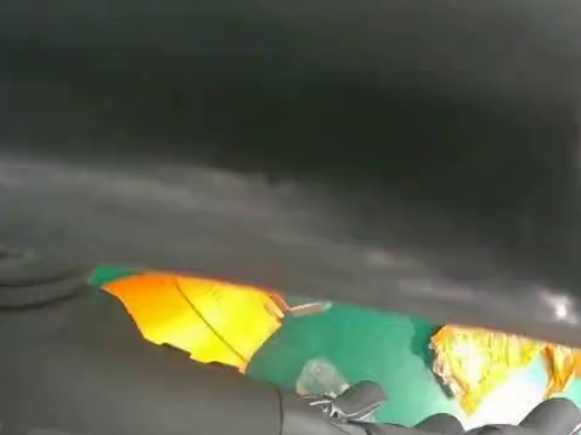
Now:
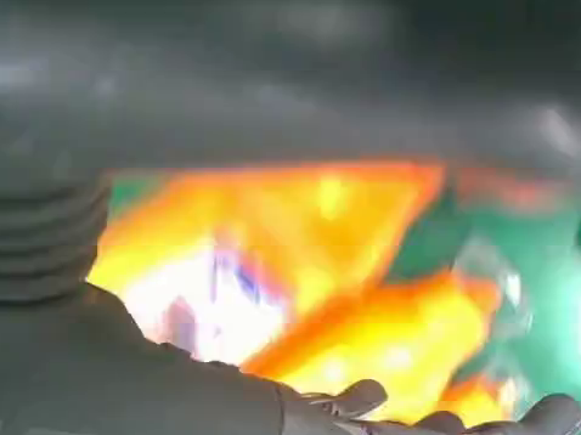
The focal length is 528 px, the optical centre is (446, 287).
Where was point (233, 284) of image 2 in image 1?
hidden
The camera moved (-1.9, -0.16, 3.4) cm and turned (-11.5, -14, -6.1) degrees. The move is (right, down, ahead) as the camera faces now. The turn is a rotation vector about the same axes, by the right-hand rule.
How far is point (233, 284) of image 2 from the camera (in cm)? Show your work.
In image 1: hidden, so can't triangulate
Estimated depth ≈ 24.1 cm
